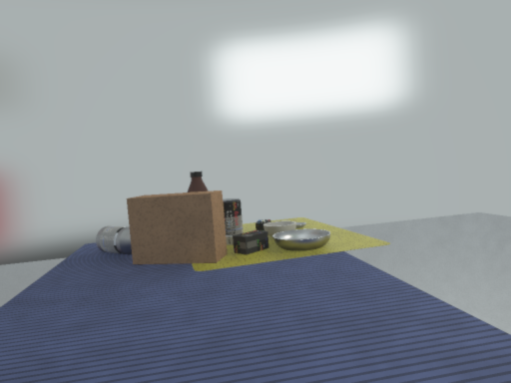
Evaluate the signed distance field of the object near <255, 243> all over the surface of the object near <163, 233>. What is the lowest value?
1.7 centimeters
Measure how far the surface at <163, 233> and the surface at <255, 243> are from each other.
20.2 centimeters
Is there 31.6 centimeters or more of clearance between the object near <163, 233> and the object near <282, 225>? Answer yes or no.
No
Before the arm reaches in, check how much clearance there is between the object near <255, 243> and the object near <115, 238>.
22.1 centimeters
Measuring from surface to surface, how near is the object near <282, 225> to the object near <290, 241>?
2.8 centimeters
